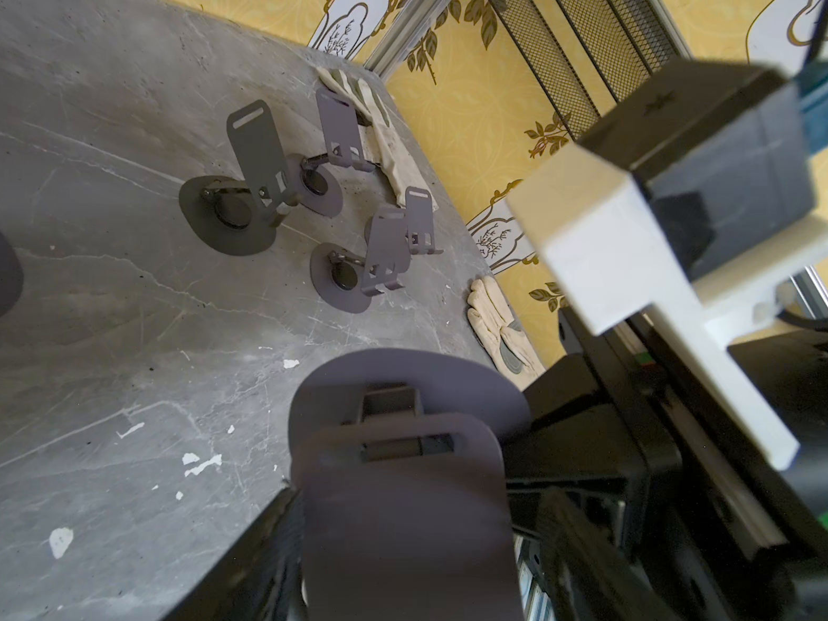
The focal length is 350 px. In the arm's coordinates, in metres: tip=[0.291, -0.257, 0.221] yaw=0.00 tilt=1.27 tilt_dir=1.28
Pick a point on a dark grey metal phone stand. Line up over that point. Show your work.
Dark grey metal phone stand: pixel (231, 209)
Spot straight below the gripper: (178, 568)
Gap right in the image ≈ -0.060 m, ignoring height (the point only appears right of the landing spot because of the viewpoint)
Gap up in the image ≈ 0.259 m
Image right, in the arm's axes = (cos(yaw), sin(yaw)) = (cos(0.00), sin(0.00)) = (1.000, 0.000)
Image up, in the arm's axes = (-sin(yaw), cos(yaw)) = (0.000, 1.000)
Move = gap right · image right + gap up · image up = -0.060 · (1.000, 0.000) + 0.259 · (0.000, 1.000) = (-0.060, 0.259) m
Goal = tip + move = (0.291, -0.257) + (-0.060, 0.259) = (0.231, 0.002) m
Length of the move = √((-0.060)² + 0.259²) = 0.266 m
Lined up before the move (within 0.02 m)? 0.266 ≥ 0.02, so no
